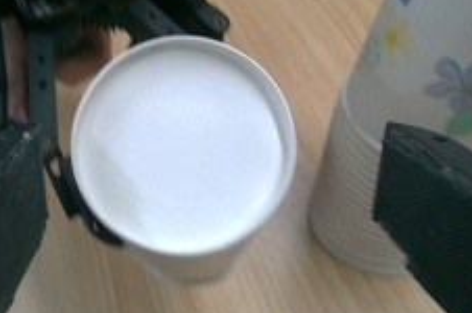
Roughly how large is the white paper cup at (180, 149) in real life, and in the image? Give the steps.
Actual span ≈ 6.0 cm
Opposite edges: (115, 232), (251, 60)
Span in the image = √((251 − 115)² + (232 − 60)²) = 219 px
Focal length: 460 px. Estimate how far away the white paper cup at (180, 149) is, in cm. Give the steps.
Distance from the camera = focal length × actual span / span in the image = 460 × 6.0 / 219 = 12.6 cm
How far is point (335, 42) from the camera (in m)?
0.367
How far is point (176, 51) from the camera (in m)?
0.131
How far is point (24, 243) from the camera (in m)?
0.083
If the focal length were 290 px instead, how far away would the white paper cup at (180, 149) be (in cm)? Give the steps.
Distance from the camera = focal length × actual span / span in the image = 290 × 6.0 / 219 = 7.9 cm
